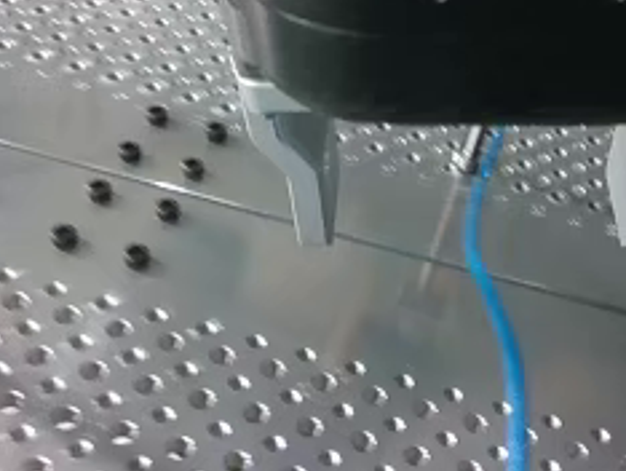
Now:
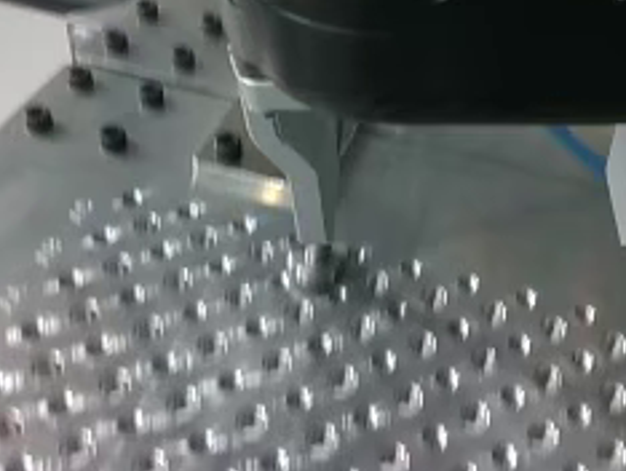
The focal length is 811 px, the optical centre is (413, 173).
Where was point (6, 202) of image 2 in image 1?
out of view
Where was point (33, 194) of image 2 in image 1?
out of view
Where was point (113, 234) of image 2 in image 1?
out of view
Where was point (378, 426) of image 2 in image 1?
out of view
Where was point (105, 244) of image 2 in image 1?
out of view
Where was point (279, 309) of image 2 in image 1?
out of view
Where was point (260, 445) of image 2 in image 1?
out of view
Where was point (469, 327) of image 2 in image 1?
out of view
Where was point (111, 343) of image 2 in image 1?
out of view
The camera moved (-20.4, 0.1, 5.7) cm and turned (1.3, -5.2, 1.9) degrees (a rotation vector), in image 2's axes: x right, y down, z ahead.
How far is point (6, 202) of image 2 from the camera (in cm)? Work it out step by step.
Same point in image 1: out of view, so can't triangulate
Depth by eye ≈ 27.8 cm
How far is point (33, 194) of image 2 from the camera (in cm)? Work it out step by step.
Same point in image 1: out of view, so can't triangulate
Depth by eye ≈ 28.2 cm
